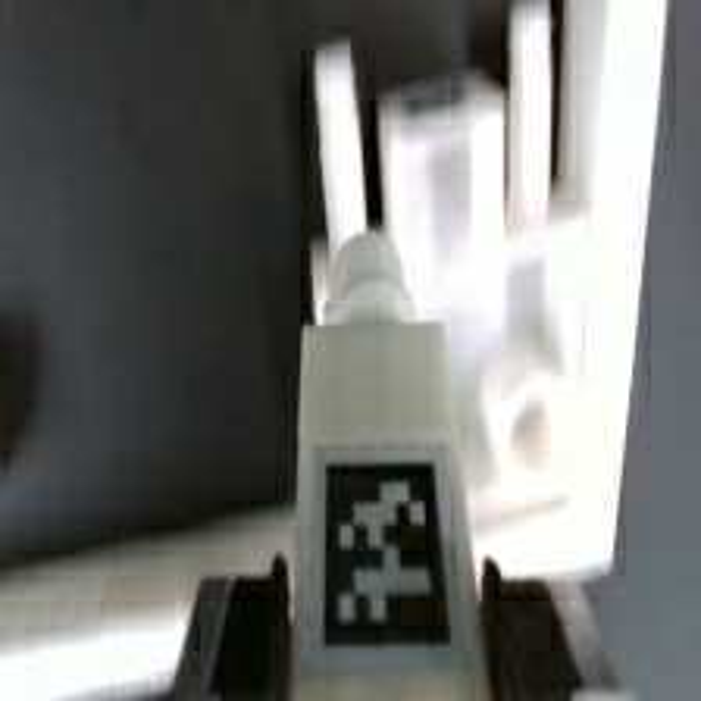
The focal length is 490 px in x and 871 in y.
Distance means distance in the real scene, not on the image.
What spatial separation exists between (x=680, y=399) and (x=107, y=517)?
0.267 meters

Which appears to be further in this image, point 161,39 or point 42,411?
point 42,411

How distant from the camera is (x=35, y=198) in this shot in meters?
0.186

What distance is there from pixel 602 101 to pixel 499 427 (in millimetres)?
88

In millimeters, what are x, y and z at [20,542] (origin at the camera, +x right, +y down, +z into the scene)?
(-146, 49, 216)

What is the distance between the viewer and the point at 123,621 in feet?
0.753

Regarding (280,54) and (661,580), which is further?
(661,580)

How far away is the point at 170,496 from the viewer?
0.720 ft

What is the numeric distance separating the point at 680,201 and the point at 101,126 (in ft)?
0.781

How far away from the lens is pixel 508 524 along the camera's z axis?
0.239 m

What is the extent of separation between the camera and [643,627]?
26.8 centimetres

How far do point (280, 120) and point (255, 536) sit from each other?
0.107 m

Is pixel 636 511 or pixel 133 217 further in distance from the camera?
pixel 636 511

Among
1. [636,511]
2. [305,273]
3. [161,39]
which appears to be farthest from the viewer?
[636,511]

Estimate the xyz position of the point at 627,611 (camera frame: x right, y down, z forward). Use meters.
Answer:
(0.145, 0.080, 0.264)

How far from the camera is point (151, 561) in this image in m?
0.225

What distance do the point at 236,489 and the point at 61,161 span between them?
10.1cm

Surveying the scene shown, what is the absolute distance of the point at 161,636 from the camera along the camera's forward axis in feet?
0.761

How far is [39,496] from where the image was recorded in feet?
0.697

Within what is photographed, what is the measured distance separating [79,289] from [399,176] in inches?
5.07

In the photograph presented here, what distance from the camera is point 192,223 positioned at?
19.5cm

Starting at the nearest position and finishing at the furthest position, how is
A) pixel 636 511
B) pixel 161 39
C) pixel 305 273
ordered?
1. pixel 161 39
2. pixel 305 273
3. pixel 636 511

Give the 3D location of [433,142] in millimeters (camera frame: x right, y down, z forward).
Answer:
(31, -46, 198)
